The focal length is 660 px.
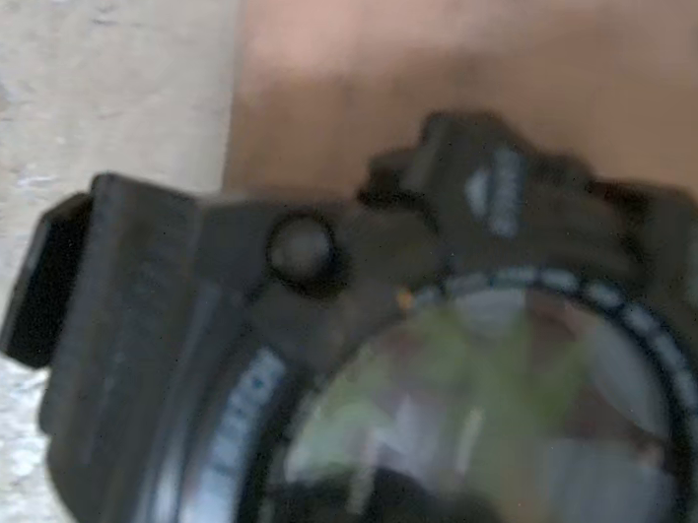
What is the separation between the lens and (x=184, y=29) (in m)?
0.115

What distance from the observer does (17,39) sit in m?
0.119

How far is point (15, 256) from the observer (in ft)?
0.408

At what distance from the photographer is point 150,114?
0.118m

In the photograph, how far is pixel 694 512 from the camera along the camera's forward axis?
69 mm

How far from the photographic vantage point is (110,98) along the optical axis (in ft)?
0.388

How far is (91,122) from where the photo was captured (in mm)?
119

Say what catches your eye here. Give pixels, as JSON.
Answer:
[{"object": "watch", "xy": [460, 468]}]
